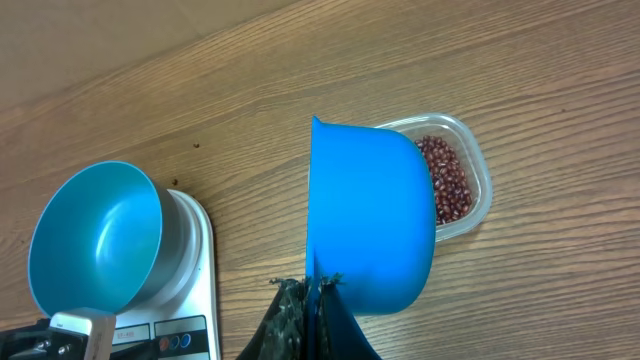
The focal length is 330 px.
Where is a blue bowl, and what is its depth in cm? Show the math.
Pixel: (107, 243)
Edge pixels: (32, 240), (180, 233)
Span in the image = sqrt((180 - 32)**2 + (240 - 233)**2) = 148 px
Physical span ~ 16.5 cm
Distance from the camera = focal length * physical span / span in the image = 330 * 16.5 / 148 = 36.8 cm
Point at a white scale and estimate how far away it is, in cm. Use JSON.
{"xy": [174, 320], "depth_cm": 36.4}
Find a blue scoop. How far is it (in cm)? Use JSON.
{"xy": [372, 206], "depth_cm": 9.2}
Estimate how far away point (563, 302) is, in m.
0.295
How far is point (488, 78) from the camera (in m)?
0.378
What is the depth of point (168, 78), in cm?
51.2
